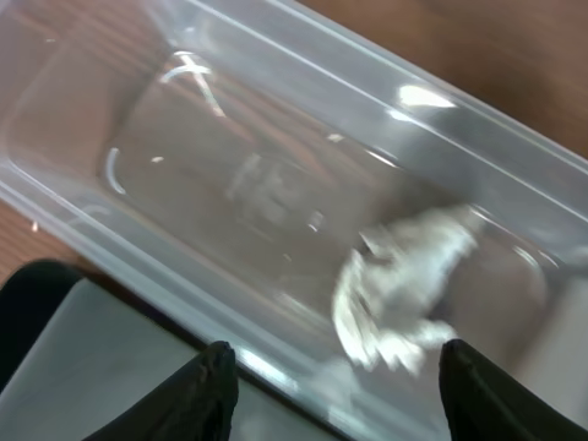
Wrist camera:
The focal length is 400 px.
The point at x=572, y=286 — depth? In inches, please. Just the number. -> 8.3
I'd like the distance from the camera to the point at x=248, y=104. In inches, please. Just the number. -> 10.6
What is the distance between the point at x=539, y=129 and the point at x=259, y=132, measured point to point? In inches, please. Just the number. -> 7.2
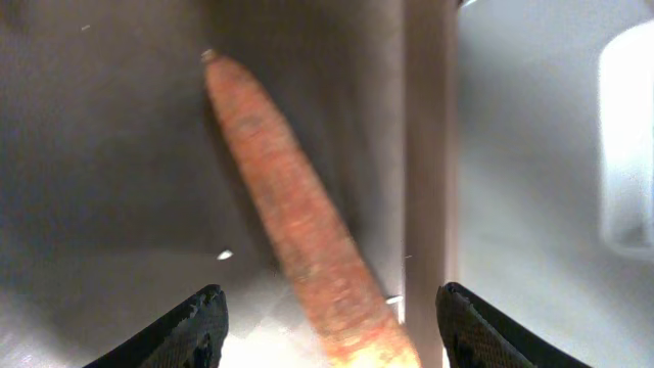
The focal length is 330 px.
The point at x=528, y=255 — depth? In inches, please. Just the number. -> 4.6
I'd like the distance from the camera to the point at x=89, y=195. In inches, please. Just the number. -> 3.7
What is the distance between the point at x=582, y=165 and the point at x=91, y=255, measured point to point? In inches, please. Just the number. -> 5.9
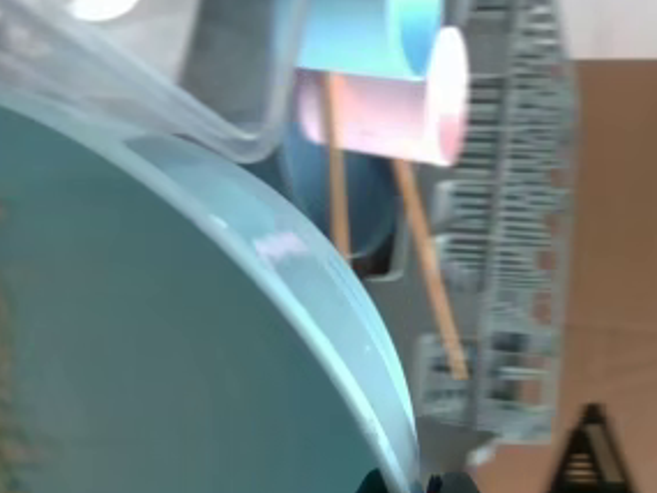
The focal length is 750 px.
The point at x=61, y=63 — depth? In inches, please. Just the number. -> 6.2
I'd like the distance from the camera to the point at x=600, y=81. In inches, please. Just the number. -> 41.5
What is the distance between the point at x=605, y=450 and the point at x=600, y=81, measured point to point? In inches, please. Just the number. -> 27.2
